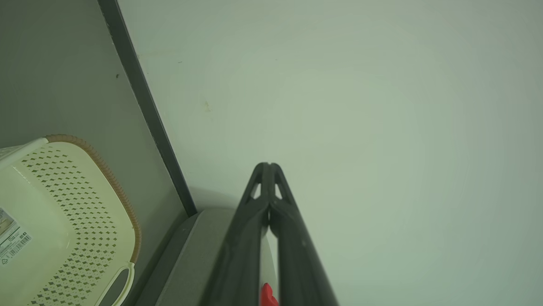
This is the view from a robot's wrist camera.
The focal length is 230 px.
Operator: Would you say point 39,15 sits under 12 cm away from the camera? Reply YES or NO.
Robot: NO
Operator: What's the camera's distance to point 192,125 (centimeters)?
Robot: 52.3 cm
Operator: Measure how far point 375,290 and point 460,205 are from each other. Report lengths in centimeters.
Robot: 35.6 cm
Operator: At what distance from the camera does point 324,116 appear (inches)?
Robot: 18.1 in
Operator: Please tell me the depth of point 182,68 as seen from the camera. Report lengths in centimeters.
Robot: 47.1 cm
